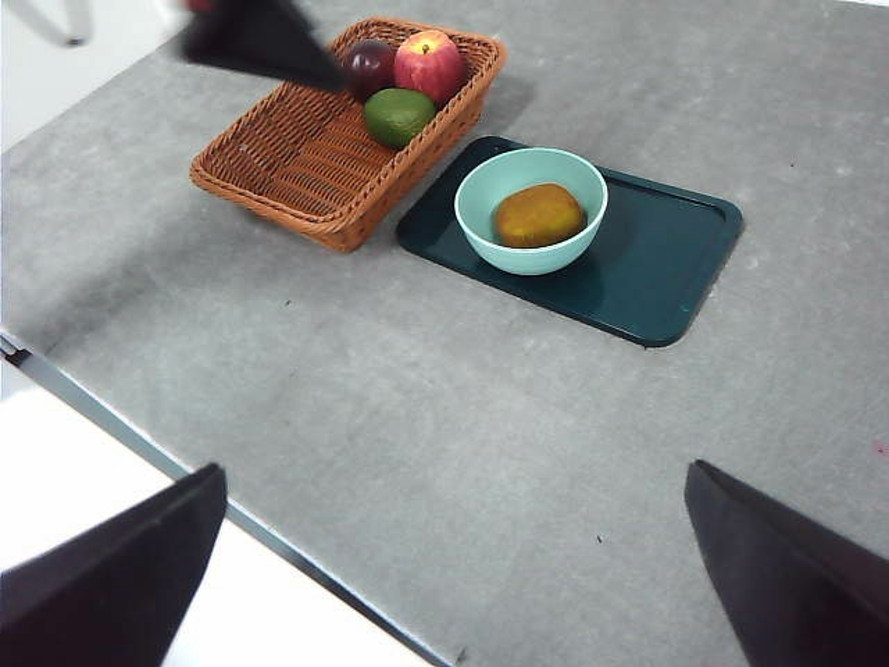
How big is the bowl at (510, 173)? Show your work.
Physical span ~ 11.8 cm
Edges: (466, 237), (604, 182)
Apparent span = sqrt((604 - 466)**2 + (237 - 182)**2) = 149 px
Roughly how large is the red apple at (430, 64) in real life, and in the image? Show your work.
Physical span ~ 7.3 cm
Edges: (398, 48), (465, 82)
Apparent span = sqrt((465 - 398)**2 + (82 - 48)**2) = 75 px
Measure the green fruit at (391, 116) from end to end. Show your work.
Physical span ~ 5.9 cm
Edges: (372, 136), (417, 92)
Apparent span = sqrt((417 - 372)**2 + (136 - 92)**2) = 63 px
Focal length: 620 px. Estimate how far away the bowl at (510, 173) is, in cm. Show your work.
Distance from the camera = focal length * physical span / apparent span = 620 * 11.8 / 149 = 49.1 cm
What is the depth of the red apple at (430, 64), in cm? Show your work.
Distance from the camera = focal length * physical span / apparent span = 620 * 7.3 / 75 = 60.3 cm
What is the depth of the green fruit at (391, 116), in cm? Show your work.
Distance from the camera = focal length * physical span / apparent span = 620 * 5.9 / 63 = 58.1 cm
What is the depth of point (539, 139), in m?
0.627
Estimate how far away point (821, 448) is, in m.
0.404
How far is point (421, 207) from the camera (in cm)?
58.8
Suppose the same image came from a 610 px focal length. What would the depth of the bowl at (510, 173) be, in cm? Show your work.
Distance from the camera = focal length * physical span / apparent span = 610 * 11.8 / 149 = 48.3 cm
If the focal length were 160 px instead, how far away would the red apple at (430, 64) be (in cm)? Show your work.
Distance from the camera = focal length * physical span / apparent span = 160 * 7.3 / 75 = 15.6 cm
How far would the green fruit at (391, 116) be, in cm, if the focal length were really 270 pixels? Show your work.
Distance from the camera = focal length * physical span / apparent span = 270 * 5.9 / 63 = 25.3 cm
